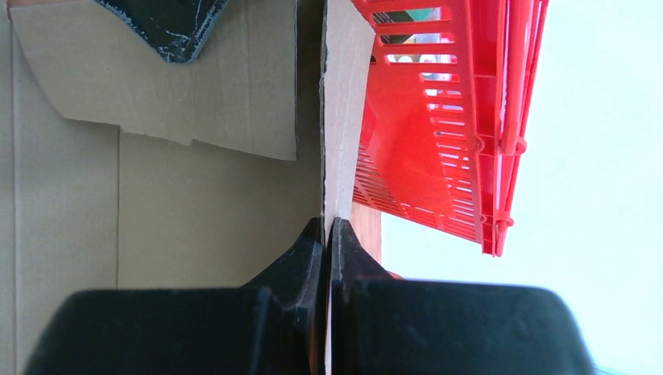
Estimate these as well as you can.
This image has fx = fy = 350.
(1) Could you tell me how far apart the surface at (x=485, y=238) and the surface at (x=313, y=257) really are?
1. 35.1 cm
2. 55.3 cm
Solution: 1
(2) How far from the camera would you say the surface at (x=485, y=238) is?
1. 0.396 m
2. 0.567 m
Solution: 1
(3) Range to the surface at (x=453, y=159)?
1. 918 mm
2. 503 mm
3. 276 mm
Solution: 3
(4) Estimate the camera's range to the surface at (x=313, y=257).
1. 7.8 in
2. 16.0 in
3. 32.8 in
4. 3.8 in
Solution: 4
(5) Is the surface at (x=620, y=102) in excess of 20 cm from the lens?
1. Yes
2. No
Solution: 1
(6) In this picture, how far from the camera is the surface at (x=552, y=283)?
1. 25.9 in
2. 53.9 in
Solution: 1
